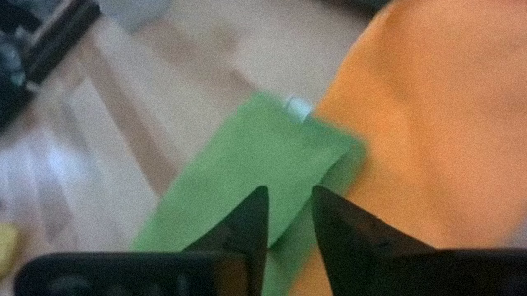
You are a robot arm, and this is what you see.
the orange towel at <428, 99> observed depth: 5.7 inches
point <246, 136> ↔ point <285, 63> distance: 3.3 inches
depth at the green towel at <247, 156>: 6.8 inches
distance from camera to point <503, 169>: 4.8 inches
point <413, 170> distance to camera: 5.5 inches
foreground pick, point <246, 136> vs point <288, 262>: Point <288, 262>
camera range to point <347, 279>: 2.9 inches
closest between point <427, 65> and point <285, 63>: Point <427, 65>
